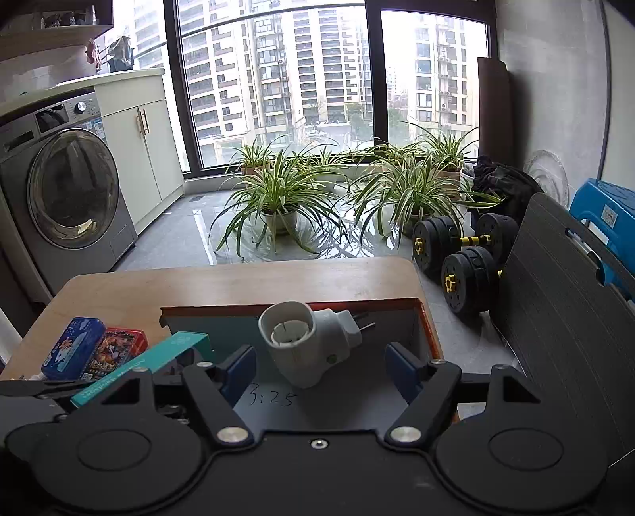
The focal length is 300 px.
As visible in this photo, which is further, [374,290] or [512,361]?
[512,361]

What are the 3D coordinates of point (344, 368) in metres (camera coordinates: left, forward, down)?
(-0.020, 0.227, 0.070)

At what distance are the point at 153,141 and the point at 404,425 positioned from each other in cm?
179.1

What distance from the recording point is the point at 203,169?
174.1cm

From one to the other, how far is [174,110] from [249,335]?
1.866m

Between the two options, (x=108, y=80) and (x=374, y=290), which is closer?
(x=374, y=290)

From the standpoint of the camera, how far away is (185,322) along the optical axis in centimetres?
24.1

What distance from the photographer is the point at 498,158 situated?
1191 mm

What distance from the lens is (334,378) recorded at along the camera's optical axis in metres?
0.221

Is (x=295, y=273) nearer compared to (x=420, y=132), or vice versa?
(x=295, y=273)

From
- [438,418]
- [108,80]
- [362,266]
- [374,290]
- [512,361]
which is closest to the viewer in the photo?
[438,418]

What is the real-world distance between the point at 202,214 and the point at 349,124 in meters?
0.969

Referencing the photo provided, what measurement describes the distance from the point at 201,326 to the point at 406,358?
0.191m

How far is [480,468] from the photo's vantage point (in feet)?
0.136

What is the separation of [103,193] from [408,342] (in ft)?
4.247

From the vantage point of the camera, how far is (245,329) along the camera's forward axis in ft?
0.792

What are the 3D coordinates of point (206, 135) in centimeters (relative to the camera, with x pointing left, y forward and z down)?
(71.5, 162.9, -91.0)

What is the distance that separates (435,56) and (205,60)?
133.4cm

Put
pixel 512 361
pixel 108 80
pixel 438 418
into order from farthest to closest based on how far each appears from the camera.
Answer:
pixel 108 80 > pixel 512 361 > pixel 438 418

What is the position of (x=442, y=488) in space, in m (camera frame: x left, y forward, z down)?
(-0.022, 0.040, 0.037)

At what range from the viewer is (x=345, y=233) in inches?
43.17

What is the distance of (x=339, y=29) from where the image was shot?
119.1 centimetres

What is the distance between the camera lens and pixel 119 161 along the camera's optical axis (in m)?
1.099
